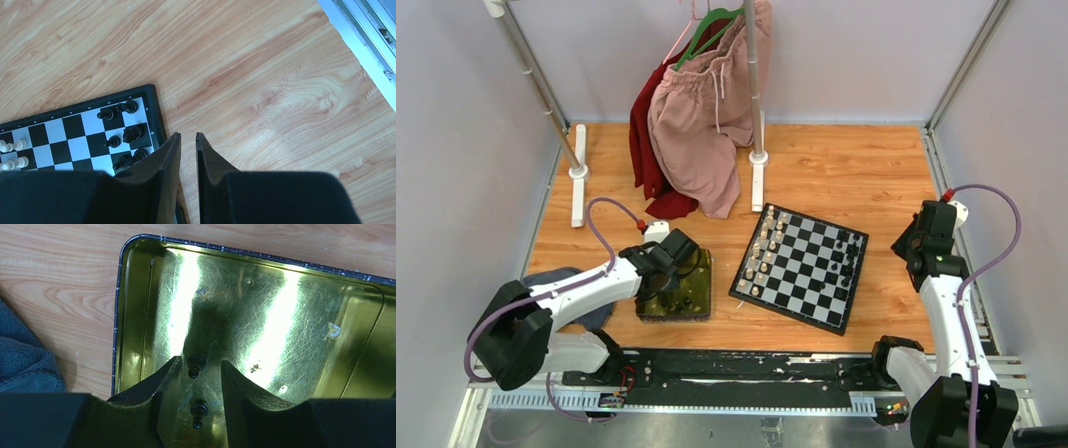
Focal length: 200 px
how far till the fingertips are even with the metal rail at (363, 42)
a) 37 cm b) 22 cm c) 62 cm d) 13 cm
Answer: d
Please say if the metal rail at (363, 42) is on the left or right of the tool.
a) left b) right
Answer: b
